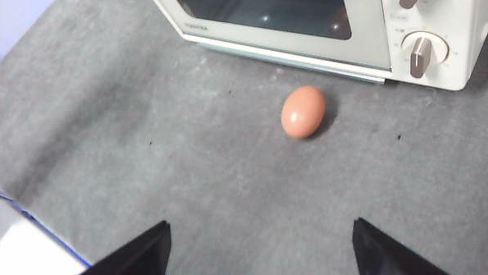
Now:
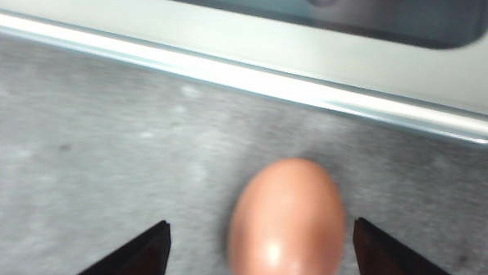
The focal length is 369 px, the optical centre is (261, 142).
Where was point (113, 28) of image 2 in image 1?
[253, 43]
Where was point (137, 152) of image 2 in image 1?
[256, 92]
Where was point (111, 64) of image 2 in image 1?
[251, 61]
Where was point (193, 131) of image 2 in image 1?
[278, 85]
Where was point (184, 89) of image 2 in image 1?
[278, 69]
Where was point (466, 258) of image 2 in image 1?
[375, 129]
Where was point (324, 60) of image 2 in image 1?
[320, 49]
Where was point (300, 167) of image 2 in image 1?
[310, 88]
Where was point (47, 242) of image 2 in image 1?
[219, 122]
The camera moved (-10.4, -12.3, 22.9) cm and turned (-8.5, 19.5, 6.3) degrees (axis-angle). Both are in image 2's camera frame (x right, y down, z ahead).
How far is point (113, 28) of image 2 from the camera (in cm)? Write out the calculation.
Match in image 1: (253, 43)
Lens distortion: small
With the camera's turn undone = (253, 43) rotated by (8.5, -19.5, -6.3) degrees = (101, -20)
Parallax in y = -20 - 28 = -48 px
Pixels from centre = -20 - 142 = -162 px
Depth = (focal length * move down - pixels from centre * move ahead) / parallax = (369 * (-12.3) - (-162) * 22.9) / (-48) = (-4538.7 - (-3709.8)) / (-48) = -828.9 / (-48) = 17.3 cm
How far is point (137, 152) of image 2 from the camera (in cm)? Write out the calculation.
Match in image 1: (256, 92)
Lens distortion: small
With the camera's turn undone = (256, 92) rotated by (8.5, -19.5, -6.3) degrees = (113, 37)
Parallax in y = 37 - 152 = -115 px
Pixels from centre = 37 - 142 = -105 px
Depth = (focal length * move down - pixels from centre * move ahead) / parallax = (369 * (-12.3) - (-105) * 22.9) / (-115) = (-4538.7 - (-2404.5)) / (-115) = -2134.2 / (-115) = 18.6 cm
